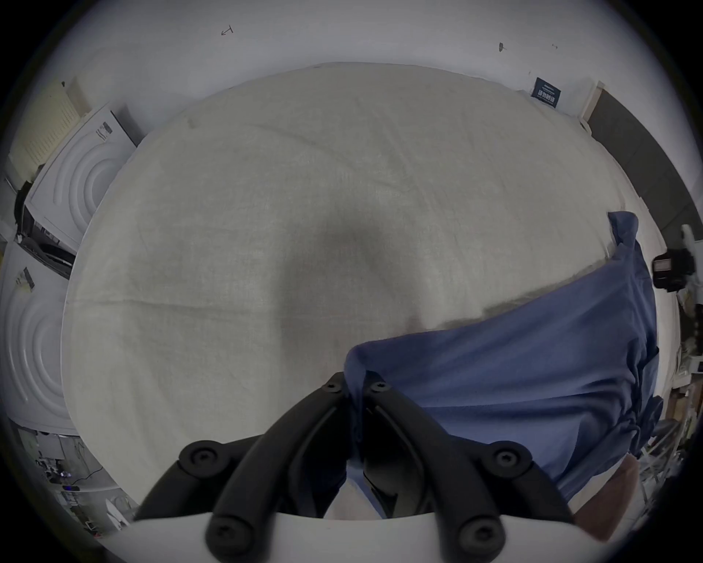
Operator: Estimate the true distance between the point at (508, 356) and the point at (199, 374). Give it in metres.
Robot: Somewhere around 0.247 metres.
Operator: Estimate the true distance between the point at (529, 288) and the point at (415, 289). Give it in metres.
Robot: Somewhere around 0.112 metres.
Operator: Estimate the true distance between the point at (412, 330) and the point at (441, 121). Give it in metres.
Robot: Somewhere around 0.297 metres.
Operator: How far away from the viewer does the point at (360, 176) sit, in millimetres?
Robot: Its depth is about 183 millimetres.
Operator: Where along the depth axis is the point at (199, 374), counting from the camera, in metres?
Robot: Around 0.130 metres.
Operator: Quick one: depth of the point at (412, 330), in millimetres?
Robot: Close to 134 millimetres.
